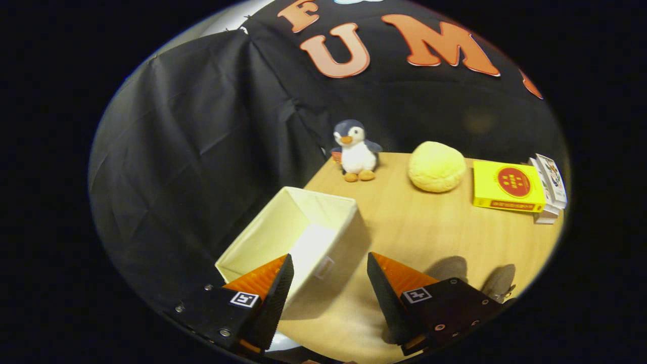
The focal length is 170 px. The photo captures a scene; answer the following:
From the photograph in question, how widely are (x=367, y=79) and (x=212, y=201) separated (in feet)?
3.098

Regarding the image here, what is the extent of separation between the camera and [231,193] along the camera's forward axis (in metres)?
0.748

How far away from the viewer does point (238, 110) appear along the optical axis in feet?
2.305

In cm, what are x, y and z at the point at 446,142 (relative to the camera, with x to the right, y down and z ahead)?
(45.7, -20.8, 50.6)

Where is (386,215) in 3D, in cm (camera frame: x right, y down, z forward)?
(15.0, 8.1, 41.5)

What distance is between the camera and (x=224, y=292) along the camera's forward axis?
0.205 ft

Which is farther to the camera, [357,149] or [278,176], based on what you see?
[278,176]

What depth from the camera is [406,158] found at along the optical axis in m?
0.560

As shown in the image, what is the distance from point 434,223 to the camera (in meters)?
0.333

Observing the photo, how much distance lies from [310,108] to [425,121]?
2.000 feet

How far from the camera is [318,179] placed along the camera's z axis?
682 millimetres

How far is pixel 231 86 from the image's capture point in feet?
2.032

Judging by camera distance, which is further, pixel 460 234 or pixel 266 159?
pixel 266 159

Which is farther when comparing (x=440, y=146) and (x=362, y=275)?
(x=440, y=146)

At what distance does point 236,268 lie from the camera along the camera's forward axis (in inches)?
11.11

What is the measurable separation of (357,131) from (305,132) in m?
0.535

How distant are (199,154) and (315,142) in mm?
676

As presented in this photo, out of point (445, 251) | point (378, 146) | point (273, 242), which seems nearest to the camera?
point (445, 251)

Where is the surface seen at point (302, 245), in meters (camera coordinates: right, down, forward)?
(-0.073, 0.169, 0.410)

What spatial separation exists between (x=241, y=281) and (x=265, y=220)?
0.267 meters

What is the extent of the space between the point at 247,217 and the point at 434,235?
85.2 cm

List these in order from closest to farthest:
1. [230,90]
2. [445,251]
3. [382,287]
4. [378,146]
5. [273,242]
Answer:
[382,287] < [445,251] < [273,242] < [378,146] < [230,90]

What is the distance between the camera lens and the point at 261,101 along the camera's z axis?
74.2cm
